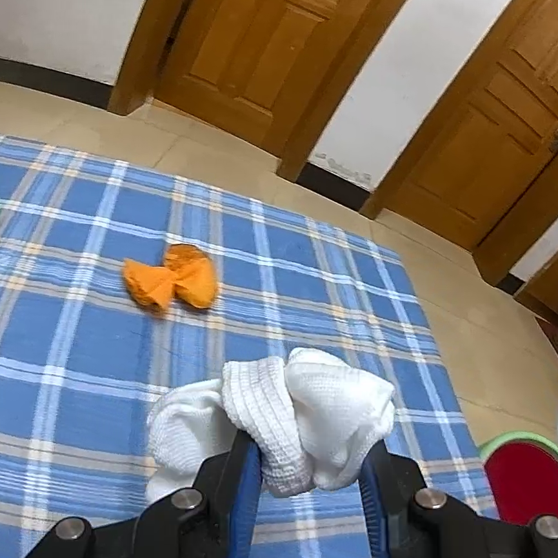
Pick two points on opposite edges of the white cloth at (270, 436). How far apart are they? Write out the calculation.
True span ≈ 3.9 cm
Edges: (266, 358), (273, 494)
Apparent span = √((273 − 266)² + (494 − 358)²) = 136 px
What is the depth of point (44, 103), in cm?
130.4
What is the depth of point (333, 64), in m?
1.537
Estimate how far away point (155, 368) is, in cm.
23.5
